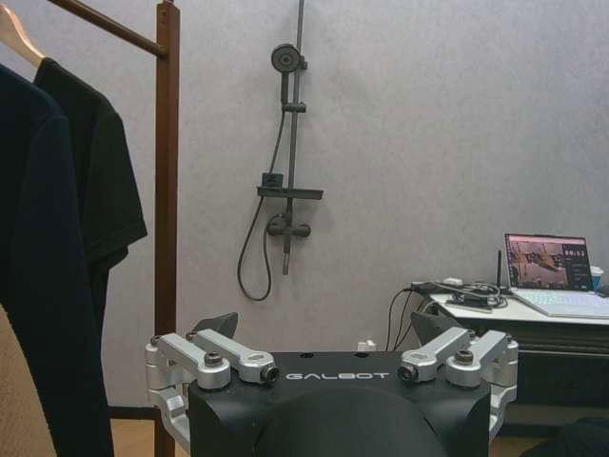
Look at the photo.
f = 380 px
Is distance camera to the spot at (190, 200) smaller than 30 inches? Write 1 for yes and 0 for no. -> 0
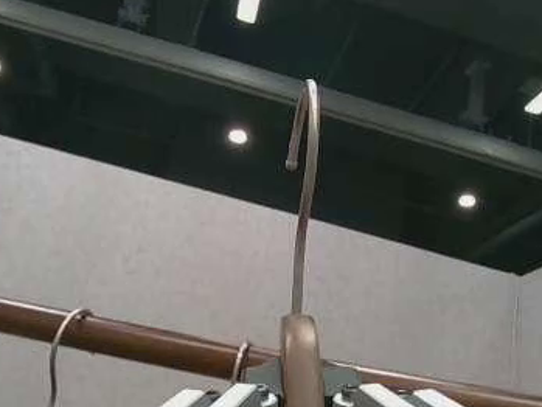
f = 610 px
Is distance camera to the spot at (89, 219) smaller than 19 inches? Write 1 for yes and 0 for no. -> 0
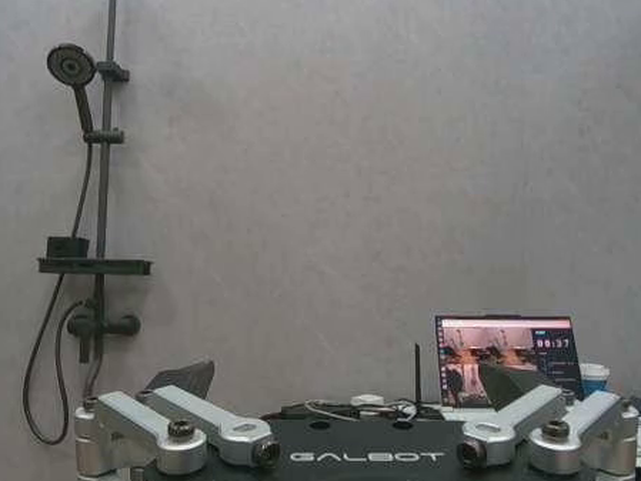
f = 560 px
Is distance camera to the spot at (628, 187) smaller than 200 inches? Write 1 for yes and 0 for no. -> 1
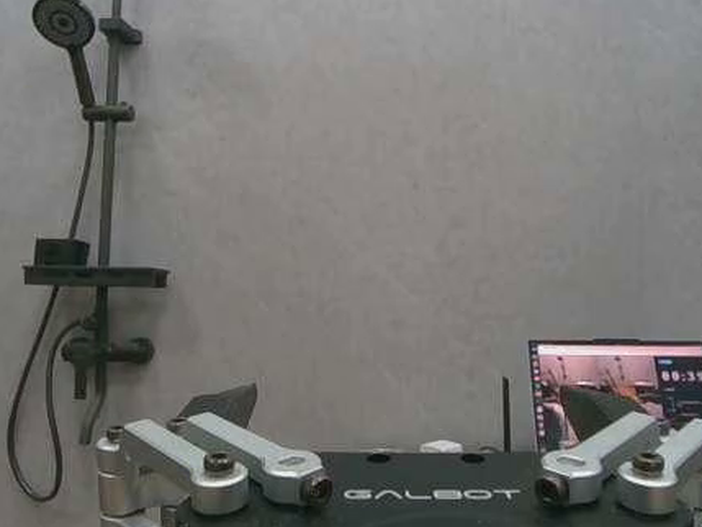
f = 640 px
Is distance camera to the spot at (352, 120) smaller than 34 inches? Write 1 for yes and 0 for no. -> 0
